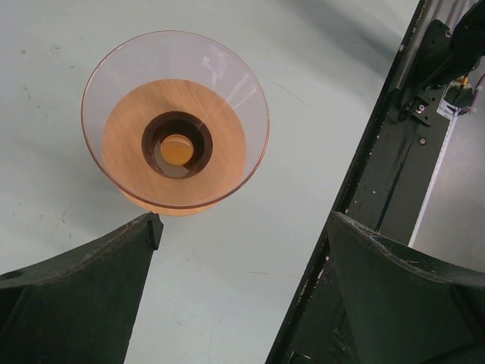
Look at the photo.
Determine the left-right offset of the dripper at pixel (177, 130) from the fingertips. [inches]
The arm's lateral step to align the jaws with the dripper at pixel (177, 130) is 2.3 inches to the left.
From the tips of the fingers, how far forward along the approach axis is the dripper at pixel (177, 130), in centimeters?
Ignoring sideways offset, the dripper at pixel (177, 130) is ahead of the fingertips along the gripper's pointing direction by 12.6 centimeters.
